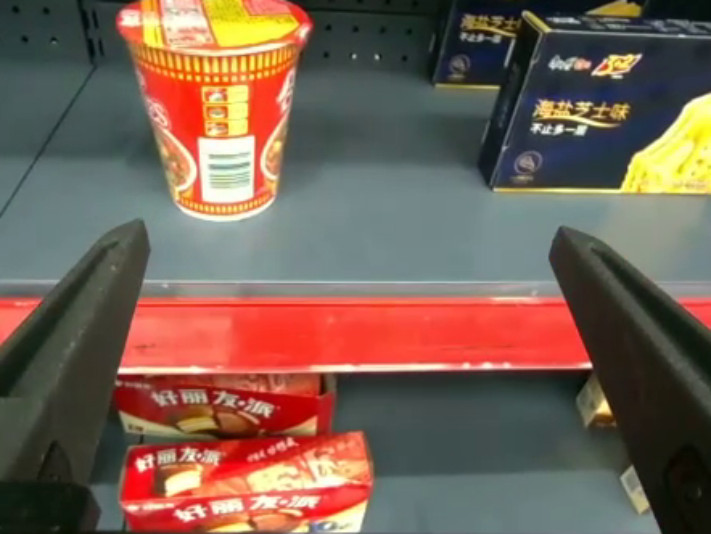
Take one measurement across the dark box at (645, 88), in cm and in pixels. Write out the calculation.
True span ≈ 11.2 cm
Endpoints: (641, 192), (649, 20)
Apparent span = √((649 - 641)² + (192 - 20)²) = 172 px
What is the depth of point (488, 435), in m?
0.665
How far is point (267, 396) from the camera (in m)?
0.573
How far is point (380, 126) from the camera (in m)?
0.417
